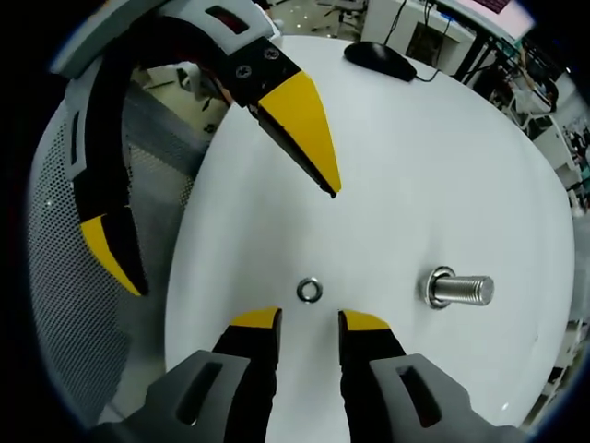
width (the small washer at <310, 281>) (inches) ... 0.7
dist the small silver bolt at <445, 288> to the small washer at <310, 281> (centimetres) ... 10.3
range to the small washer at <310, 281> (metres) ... 0.141
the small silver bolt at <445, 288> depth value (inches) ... 4.3
